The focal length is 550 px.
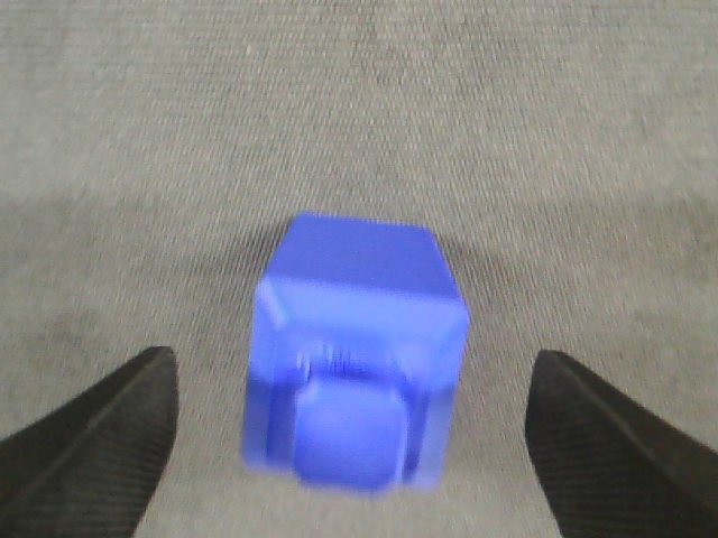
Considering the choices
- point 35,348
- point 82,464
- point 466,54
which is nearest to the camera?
point 82,464

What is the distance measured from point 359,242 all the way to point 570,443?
0.076m

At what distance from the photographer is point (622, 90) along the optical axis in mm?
169

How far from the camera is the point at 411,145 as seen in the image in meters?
0.177

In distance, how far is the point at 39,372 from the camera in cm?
20.3

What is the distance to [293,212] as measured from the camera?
18.3 centimetres

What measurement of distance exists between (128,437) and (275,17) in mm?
128

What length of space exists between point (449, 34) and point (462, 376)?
11.3 cm

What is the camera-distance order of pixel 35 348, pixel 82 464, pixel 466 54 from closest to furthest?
pixel 82 464 < pixel 466 54 < pixel 35 348

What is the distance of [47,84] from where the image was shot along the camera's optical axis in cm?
17.7

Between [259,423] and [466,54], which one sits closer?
[259,423]

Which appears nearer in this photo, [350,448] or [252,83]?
[350,448]

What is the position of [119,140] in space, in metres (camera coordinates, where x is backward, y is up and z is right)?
(-0.180, 0.036, -0.077)

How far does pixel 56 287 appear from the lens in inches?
7.66

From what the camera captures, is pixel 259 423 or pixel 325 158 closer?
pixel 259 423

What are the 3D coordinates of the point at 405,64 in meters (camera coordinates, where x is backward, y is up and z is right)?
(-0.170, 0.058, 0.014)

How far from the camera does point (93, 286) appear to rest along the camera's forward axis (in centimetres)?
19.4

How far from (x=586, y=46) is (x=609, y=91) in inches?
0.60

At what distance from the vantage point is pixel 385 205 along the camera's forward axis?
182 mm

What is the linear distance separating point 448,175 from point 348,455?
0.331 feet

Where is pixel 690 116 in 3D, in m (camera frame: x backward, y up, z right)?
(-0.170, 0.041, 0.100)

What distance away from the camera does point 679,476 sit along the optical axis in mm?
72

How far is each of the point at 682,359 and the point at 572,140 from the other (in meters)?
0.084
